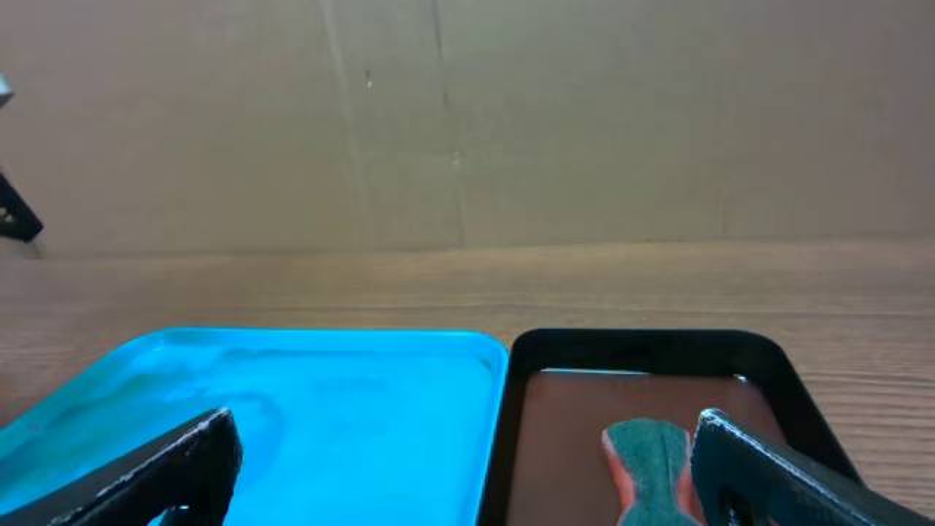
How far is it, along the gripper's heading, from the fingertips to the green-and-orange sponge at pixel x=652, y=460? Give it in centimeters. 12.9 cm
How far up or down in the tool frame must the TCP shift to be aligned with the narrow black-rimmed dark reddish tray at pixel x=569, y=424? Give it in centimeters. Down: 17.2 cm
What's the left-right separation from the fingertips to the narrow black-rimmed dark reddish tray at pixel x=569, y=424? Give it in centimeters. Right: 7.3 cm
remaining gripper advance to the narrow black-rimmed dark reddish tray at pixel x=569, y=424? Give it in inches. 7.3 in
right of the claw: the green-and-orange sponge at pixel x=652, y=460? Yes
